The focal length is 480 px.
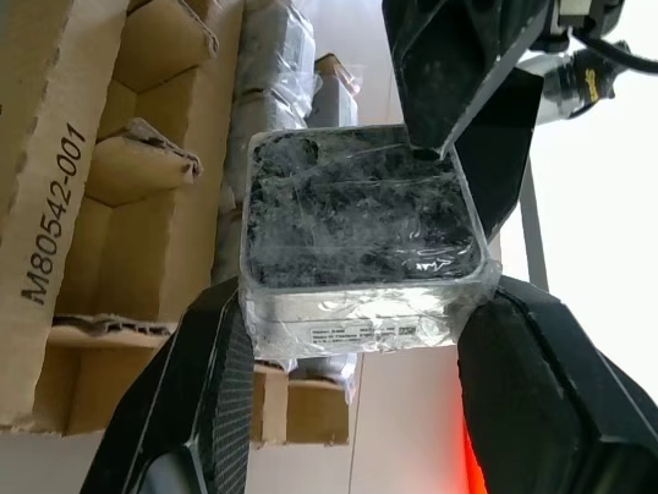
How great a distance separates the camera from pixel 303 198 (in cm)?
9.4

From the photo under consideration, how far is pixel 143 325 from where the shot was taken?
114 millimetres

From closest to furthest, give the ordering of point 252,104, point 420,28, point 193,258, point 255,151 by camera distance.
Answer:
point 420,28 → point 255,151 → point 193,258 → point 252,104

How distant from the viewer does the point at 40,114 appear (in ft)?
0.35

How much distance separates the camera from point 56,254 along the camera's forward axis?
10.5 cm

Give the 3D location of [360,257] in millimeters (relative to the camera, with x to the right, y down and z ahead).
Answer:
(5, 2, 84)

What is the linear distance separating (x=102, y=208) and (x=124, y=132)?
3.6 centimetres

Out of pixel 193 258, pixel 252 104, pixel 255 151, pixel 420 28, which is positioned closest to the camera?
pixel 420 28

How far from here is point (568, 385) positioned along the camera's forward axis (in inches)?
2.43

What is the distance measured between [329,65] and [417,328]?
0.593ft

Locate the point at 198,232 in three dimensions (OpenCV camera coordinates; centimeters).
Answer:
(-4.0, -0.4, 14.7)

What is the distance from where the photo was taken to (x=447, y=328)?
0.09 m

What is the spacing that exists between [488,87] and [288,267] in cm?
4.6

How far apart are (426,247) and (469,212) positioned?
1.2 centimetres

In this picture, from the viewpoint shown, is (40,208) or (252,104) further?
(252,104)

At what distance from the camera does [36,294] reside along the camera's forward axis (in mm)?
99

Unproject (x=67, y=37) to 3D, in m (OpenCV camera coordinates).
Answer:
(-0.066, -0.053, 0.119)

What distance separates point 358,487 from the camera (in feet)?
0.88

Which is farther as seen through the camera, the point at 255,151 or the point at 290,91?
the point at 290,91

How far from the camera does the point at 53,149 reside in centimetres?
10.9

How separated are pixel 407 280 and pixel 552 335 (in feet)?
0.08

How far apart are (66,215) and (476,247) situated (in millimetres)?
91

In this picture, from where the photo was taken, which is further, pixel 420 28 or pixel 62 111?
pixel 62 111
